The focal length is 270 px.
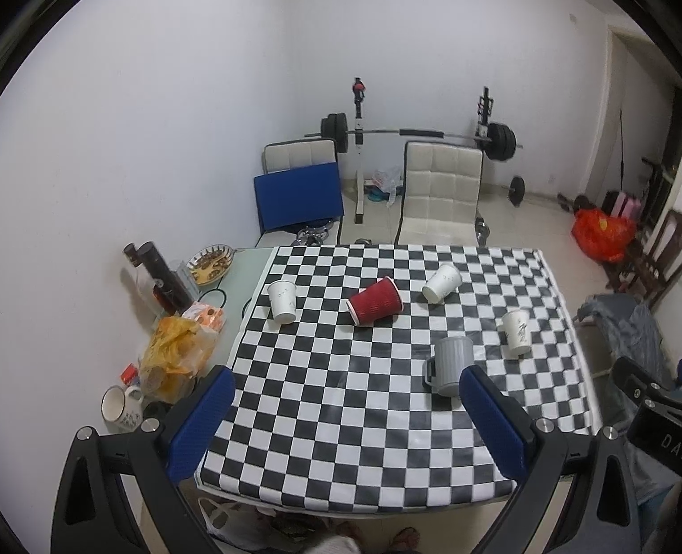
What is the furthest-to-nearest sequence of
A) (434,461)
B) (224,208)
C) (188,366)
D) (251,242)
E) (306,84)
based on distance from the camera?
(306,84)
(251,242)
(224,208)
(188,366)
(434,461)

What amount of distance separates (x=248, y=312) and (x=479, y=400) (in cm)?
65.9

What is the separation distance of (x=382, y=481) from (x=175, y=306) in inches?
24.40

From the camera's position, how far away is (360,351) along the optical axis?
22.84 inches

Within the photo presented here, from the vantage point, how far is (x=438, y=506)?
33.1 centimetres

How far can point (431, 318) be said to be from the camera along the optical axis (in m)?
0.620

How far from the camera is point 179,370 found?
0.428 metres

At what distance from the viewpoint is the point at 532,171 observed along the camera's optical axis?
2.104 meters

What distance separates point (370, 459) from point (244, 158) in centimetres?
129.8

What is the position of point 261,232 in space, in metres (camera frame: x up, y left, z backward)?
(0.242, 0.432, -1.434)

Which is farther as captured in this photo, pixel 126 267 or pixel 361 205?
pixel 361 205

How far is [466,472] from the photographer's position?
1.203 ft

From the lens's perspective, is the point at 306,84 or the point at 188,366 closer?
the point at 188,366

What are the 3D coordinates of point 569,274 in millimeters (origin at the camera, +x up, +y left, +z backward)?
(36, -1759, -1554)

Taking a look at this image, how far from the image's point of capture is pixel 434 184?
4.157ft

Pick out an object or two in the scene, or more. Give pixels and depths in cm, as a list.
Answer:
- tabletop (378, 475): 39.1 cm

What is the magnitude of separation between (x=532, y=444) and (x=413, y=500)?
1.474 ft

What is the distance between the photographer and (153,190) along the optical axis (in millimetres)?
627
